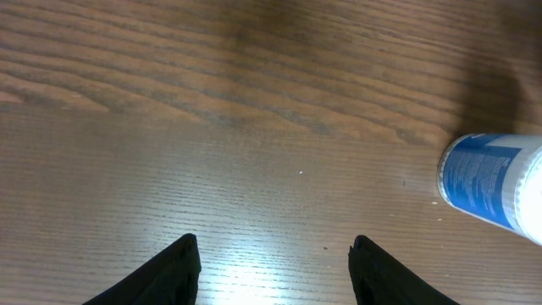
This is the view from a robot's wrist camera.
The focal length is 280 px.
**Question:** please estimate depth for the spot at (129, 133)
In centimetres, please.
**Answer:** Roughly 21.7 centimetres

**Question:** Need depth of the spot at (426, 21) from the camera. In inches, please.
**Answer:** Roughly 9.4 inches

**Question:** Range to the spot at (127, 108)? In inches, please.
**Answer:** Roughly 8.4 inches

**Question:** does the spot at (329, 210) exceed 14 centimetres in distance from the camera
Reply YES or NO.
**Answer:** YES

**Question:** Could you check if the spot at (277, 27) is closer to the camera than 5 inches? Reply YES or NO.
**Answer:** NO

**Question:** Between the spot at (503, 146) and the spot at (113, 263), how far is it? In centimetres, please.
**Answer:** Roughly 32.0 centimetres

